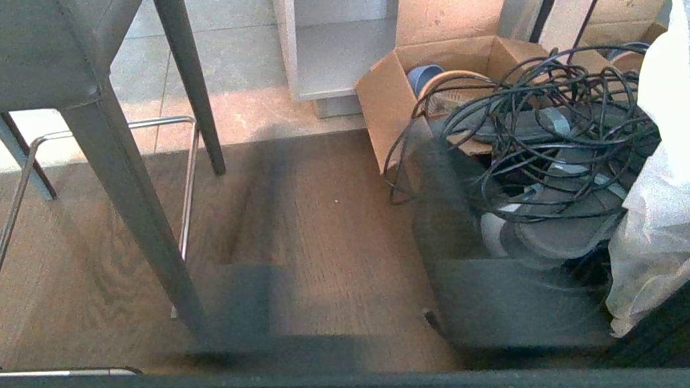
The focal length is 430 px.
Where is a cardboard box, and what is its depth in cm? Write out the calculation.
Position in the image: (447, 25)
Edge pixels: (361, 104), (503, 4)
Apparent size = √((503 - 361)² + (104 - 4)²) = 174 px
Actual size ≈ 37.5 cm
Depth = focal length · actual size / apparent size = 430 · 37.5 / 174 = 92.7 cm
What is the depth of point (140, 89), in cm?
124.7
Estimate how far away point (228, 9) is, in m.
1.581
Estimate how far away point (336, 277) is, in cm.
81.7
